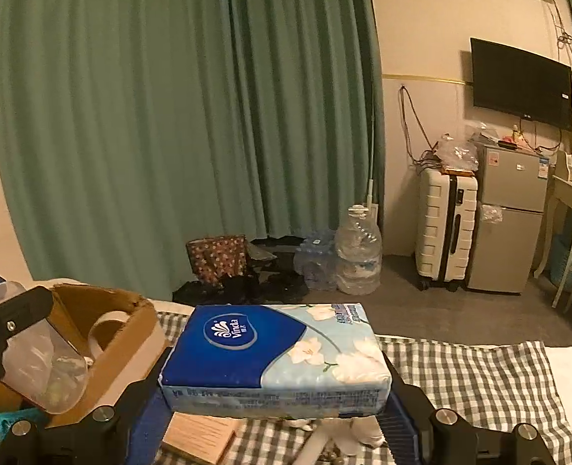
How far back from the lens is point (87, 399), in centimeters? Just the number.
20.7
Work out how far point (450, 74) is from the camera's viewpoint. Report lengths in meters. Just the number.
1.447
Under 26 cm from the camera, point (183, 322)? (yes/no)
No.
